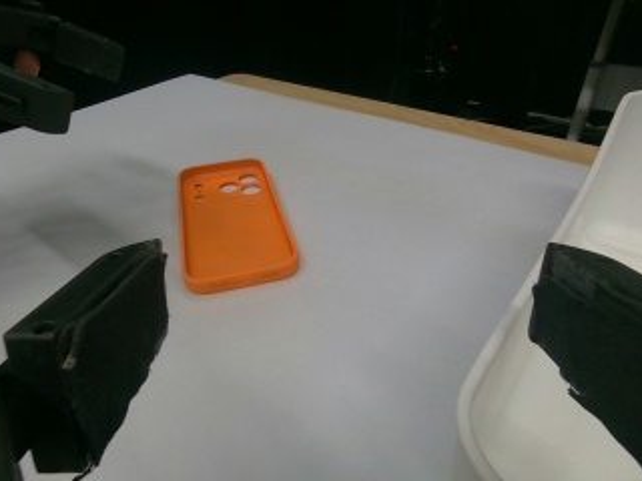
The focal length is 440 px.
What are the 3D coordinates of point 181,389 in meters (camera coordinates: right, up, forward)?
(-0.070, -0.075, 0.215)

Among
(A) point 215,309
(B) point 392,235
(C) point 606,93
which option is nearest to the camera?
(A) point 215,309

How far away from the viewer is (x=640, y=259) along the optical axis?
0.283m

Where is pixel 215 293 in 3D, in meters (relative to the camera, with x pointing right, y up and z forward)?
(-0.066, -0.033, 0.270)

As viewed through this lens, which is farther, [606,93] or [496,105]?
[496,105]

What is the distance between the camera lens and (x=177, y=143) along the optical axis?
1.486ft

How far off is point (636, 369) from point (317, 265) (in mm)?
226

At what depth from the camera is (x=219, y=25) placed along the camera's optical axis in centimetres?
142.7

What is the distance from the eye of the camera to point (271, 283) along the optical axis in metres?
0.276

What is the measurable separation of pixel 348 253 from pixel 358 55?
1.362 meters

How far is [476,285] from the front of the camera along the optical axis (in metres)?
0.270

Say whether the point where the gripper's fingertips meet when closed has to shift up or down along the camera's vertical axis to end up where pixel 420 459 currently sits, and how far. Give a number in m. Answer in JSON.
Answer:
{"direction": "down", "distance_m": 0.085}

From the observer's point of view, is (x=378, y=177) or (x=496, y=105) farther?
(x=496, y=105)

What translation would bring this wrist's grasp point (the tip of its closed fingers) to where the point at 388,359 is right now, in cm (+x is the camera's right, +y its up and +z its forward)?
(3.0, -5.4, 11.4)

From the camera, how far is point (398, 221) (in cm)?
32.8

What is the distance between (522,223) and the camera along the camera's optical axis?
0.322 meters

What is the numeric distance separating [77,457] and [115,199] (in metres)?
0.340

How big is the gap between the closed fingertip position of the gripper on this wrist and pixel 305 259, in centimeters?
18.3

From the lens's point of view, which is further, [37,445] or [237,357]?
[237,357]

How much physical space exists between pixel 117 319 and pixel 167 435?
0.152m

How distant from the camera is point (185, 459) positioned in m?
0.187

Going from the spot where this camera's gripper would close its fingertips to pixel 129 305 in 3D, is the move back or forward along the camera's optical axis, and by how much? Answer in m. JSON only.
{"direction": "back", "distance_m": 0.039}

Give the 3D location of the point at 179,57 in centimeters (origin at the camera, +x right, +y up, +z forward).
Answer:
(-44.0, 57.1, 133.0)

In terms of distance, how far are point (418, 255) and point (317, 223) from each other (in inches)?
3.11

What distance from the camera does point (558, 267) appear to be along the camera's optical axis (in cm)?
8.6

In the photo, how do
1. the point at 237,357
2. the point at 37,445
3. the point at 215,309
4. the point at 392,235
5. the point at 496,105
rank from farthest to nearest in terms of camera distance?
the point at 496,105 > the point at 392,235 > the point at 215,309 > the point at 237,357 > the point at 37,445

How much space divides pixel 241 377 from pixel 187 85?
1.646 feet
